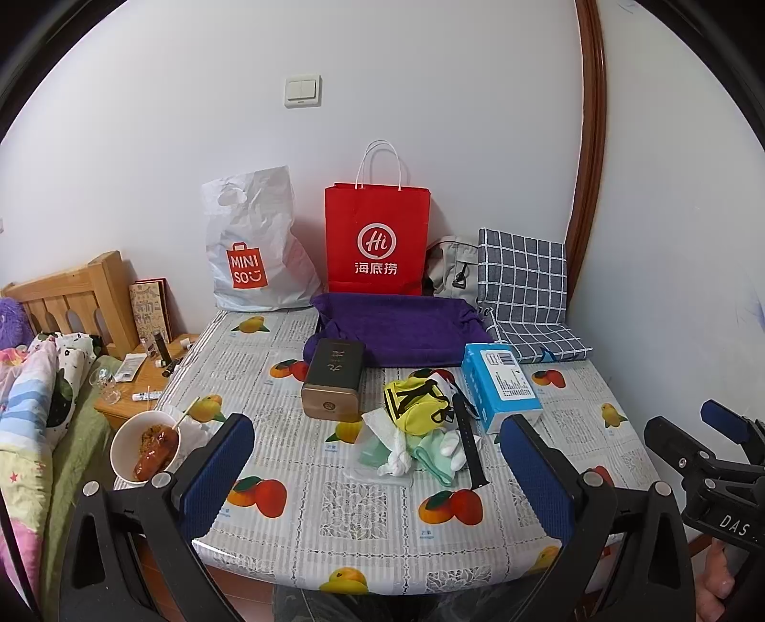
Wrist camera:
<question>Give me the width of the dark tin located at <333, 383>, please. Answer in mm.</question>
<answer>77 mm.</answer>
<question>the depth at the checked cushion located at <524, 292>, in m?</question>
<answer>0.631 m.</answer>
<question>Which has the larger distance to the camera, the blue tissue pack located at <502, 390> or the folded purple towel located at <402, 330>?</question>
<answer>The folded purple towel.</answer>
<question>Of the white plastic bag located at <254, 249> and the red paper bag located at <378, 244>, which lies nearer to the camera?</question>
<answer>The white plastic bag.</answer>
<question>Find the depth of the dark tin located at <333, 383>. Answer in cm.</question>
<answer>39.9 cm.</answer>
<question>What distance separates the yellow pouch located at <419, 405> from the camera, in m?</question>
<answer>0.351 m.</answer>
